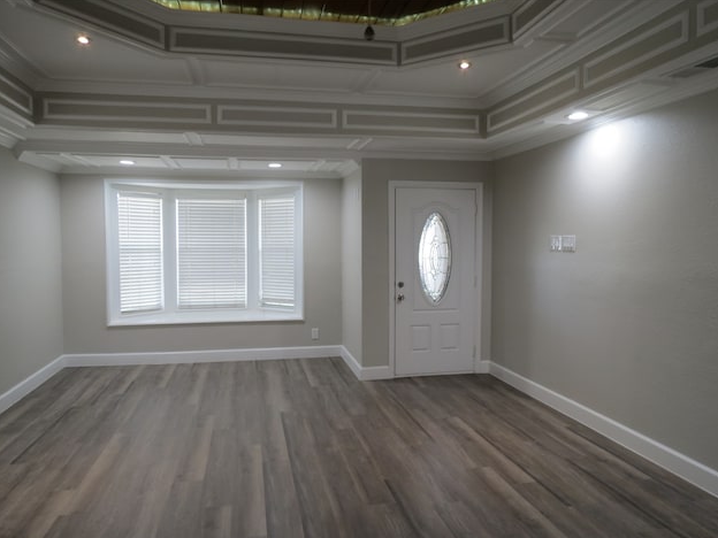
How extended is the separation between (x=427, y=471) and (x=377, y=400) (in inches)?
55.8

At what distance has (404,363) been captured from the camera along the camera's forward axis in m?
5.33

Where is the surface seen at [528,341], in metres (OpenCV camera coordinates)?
(1.58, 0.68, 4.77)

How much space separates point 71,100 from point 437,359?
160 inches

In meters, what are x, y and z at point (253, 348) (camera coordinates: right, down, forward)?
(-1.27, 0.97, 6.16)

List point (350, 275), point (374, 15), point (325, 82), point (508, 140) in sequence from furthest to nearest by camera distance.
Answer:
point (350, 275) → point (508, 140) → point (325, 82) → point (374, 15)

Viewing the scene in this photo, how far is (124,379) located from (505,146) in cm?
450

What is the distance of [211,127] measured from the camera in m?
4.08

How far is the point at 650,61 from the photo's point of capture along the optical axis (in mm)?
2737

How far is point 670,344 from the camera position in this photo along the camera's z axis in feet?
10.5

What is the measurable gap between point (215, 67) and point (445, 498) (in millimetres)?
3152

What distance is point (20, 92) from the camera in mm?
3573

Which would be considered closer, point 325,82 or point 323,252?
point 325,82

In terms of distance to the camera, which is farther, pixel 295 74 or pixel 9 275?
pixel 9 275

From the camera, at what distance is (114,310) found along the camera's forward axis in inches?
233

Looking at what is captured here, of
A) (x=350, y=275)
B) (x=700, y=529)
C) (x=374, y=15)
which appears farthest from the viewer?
(x=350, y=275)

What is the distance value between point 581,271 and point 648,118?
1.23m

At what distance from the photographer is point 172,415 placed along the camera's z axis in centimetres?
427

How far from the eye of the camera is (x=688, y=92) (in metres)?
3.02

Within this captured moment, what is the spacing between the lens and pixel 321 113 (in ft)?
13.9

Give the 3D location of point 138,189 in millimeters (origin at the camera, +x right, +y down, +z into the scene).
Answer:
(-2614, -948, 6065)

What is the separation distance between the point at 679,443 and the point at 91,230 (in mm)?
5817

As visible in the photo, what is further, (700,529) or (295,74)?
(295,74)
